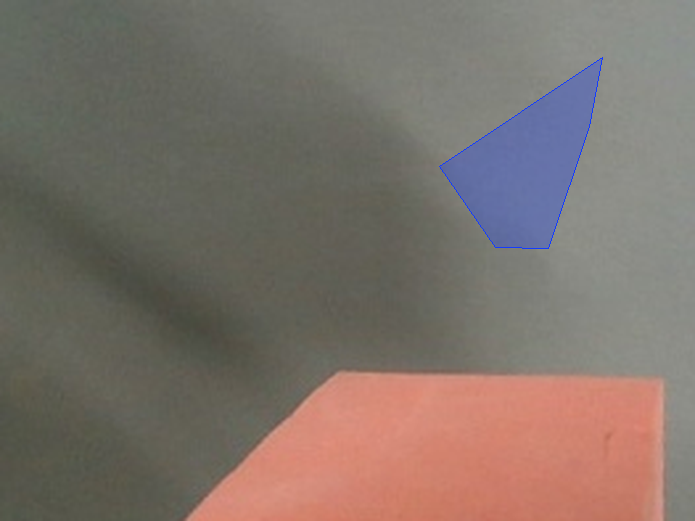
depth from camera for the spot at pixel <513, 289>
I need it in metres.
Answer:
0.279
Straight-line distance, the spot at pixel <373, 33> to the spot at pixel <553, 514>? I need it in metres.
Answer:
0.174
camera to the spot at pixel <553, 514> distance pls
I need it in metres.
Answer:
0.126
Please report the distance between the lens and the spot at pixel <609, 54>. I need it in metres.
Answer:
0.258
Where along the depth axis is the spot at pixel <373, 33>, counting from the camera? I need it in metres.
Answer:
0.272
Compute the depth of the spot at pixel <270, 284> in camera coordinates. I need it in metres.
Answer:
0.296
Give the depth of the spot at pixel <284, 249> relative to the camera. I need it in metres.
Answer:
0.293
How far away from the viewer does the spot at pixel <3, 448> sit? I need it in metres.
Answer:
0.331
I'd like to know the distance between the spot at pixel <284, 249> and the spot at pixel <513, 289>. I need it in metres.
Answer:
0.065
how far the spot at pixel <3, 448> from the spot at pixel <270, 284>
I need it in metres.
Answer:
0.104
